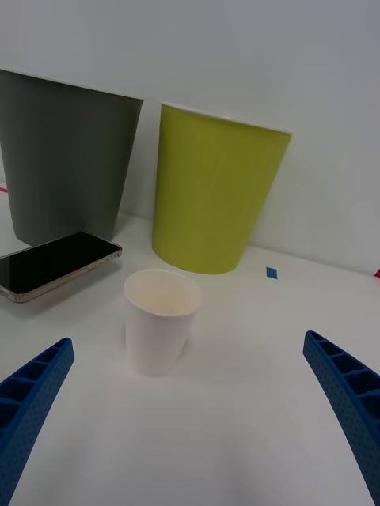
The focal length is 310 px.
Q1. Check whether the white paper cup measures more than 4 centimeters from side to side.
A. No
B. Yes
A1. B. Yes

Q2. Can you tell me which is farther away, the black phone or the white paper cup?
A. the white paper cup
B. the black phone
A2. B. the black phone

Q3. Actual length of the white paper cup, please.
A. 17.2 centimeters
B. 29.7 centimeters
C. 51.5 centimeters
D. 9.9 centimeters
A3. D. 9.9 centimeters

